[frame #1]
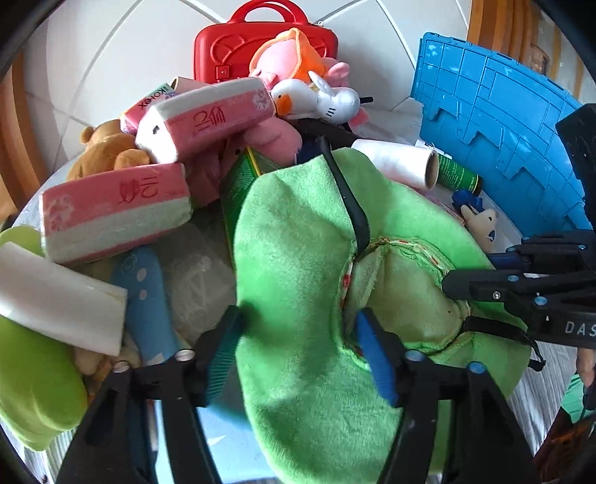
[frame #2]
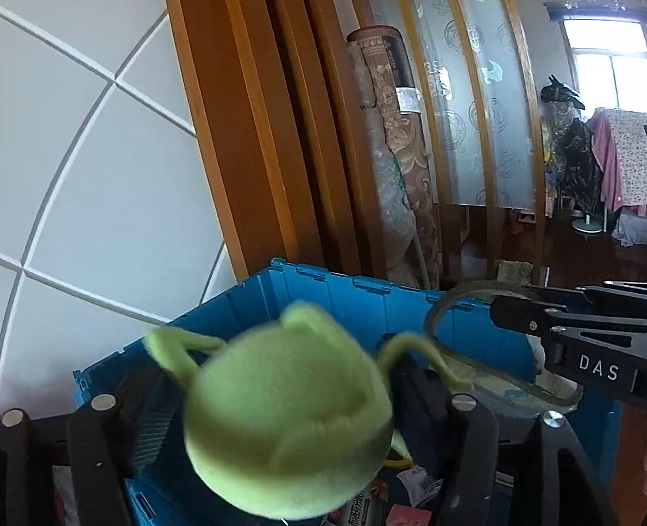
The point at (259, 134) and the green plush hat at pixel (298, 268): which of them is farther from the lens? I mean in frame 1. the point at (259, 134)
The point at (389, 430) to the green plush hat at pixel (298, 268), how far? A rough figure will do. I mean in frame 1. 87 mm
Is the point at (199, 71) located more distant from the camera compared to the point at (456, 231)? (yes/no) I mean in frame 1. yes
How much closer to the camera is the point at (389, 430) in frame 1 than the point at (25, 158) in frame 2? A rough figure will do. 336 mm
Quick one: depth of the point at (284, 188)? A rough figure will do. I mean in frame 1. 126 mm
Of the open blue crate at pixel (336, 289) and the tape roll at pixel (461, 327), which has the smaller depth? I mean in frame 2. the tape roll
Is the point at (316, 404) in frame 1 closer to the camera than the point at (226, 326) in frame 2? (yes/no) yes
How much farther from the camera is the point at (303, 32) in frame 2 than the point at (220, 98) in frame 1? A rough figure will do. 538 mm
